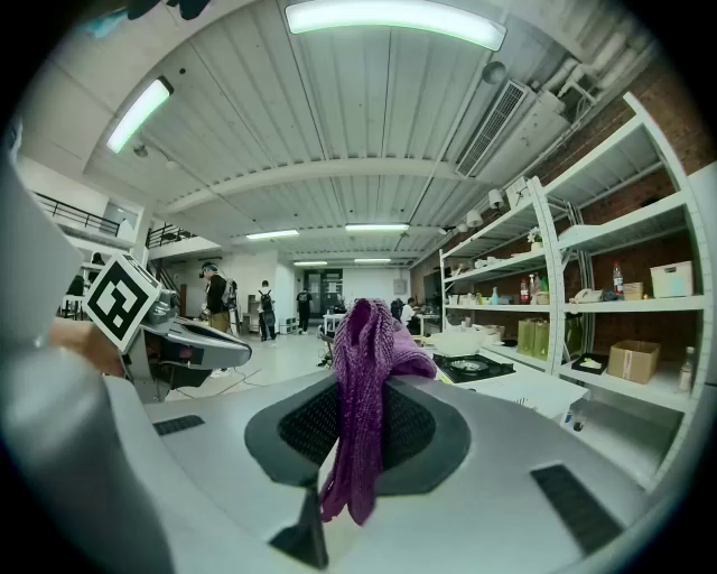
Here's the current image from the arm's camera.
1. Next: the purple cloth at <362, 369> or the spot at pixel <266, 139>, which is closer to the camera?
the purple cloth at <362, 369>
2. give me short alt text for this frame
Wrist camera view of a gripper with a purple textured cloth in a large white-ceilinged room.
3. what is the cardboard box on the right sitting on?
It's sitting on a white shelf.
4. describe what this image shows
A fisheye view from a gripper holding a purple cloth in a bright workshop-like room, with white shelving on the right and several people in the background.
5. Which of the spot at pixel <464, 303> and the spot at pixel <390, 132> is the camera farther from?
the spot at pixel <464, 303>
